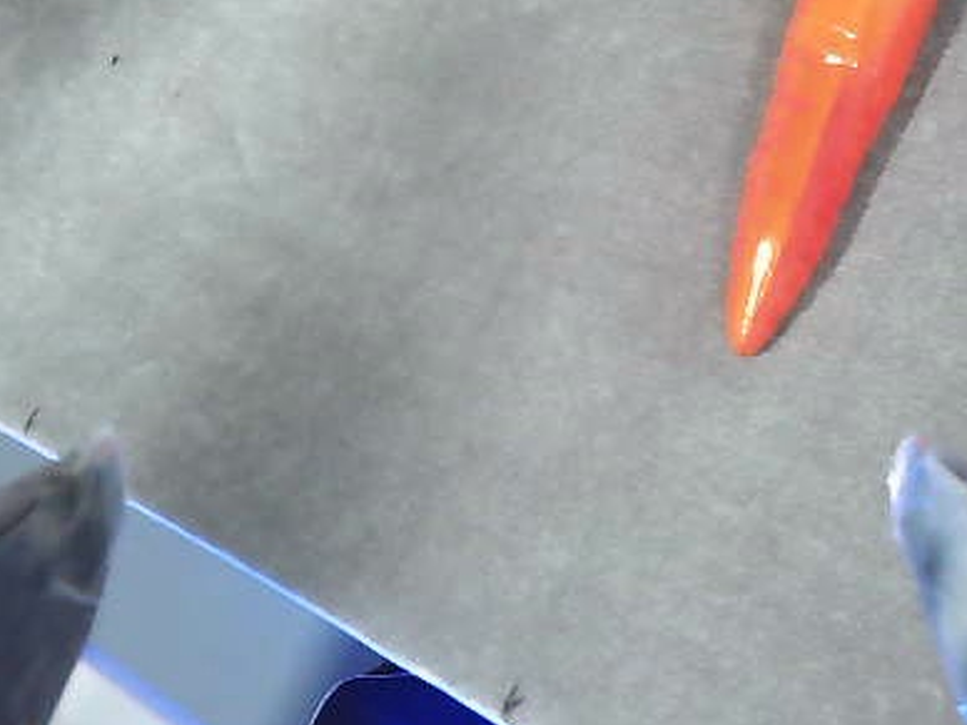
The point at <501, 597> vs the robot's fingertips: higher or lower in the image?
Lower.

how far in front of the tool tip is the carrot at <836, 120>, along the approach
20.4 cm.

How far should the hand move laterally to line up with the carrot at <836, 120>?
9.3 cm right.

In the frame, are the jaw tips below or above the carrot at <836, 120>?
Below.

